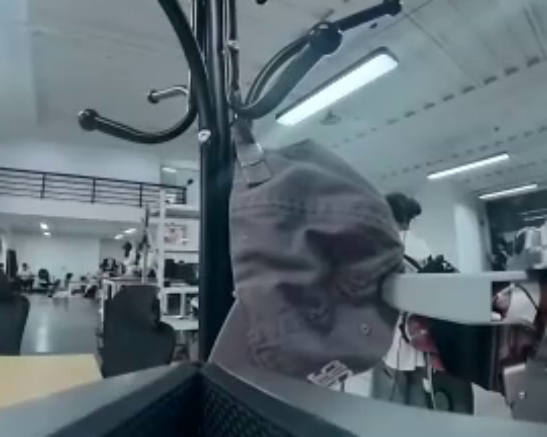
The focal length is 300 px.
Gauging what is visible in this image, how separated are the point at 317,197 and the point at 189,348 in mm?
3134

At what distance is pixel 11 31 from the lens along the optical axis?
51.50 inches

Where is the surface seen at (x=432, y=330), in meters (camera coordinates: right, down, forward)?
(0.126, 0.086, 0.229)

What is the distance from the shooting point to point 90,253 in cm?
486.9

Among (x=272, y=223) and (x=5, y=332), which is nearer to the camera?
(x=272, y=223)

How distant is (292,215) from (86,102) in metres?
3.149

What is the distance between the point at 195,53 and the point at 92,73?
2590 mm

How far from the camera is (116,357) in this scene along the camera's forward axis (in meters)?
1.107

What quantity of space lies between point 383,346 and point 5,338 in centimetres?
174.8

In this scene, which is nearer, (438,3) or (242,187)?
(242,187)

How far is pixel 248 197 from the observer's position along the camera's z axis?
0.225 metres

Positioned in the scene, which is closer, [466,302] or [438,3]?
[466,302]

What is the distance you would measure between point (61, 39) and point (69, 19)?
0.234 metres

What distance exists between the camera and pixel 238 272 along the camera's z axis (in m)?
0.212

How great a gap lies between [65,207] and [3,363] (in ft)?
12.891

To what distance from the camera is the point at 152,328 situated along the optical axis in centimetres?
102.5

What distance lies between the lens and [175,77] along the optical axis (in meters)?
2.416

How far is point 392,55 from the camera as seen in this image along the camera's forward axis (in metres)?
1.863

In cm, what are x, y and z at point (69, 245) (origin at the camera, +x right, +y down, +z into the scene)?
(-362.5, 50.7, 467.2)

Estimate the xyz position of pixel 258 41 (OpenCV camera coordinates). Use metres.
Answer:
(-0.067, -1.320, 2.110)

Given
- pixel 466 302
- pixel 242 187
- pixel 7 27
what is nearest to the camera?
pixel 466 302

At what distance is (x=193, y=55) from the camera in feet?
0.828

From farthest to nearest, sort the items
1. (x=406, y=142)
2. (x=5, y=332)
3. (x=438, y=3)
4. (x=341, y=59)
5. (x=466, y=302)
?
1. (x=406, y=142)
2. (x=341, y=59)
3. (x=438, y=3)
4. (x=5, y=332)
5. (x=466, y=302)
